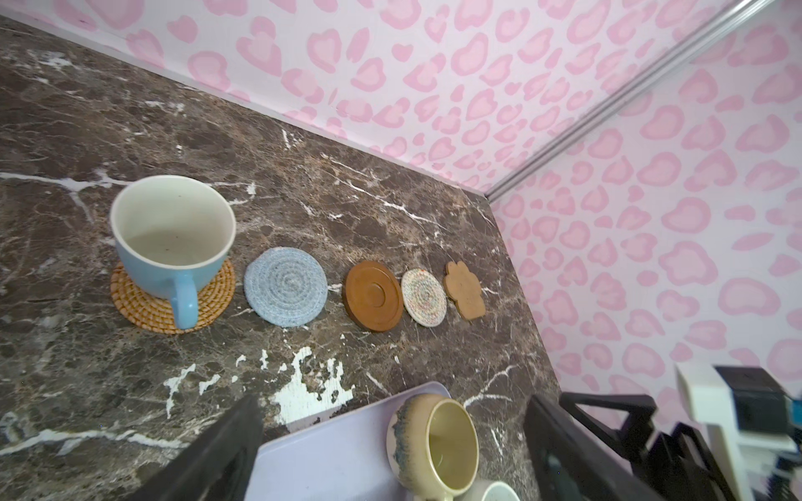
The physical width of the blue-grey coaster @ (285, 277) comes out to 10 cm.
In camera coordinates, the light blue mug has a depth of 28 cm.
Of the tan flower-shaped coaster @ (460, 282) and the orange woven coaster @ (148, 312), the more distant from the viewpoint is the tan flower-shaped coaster.
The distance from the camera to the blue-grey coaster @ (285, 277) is 37 cm.
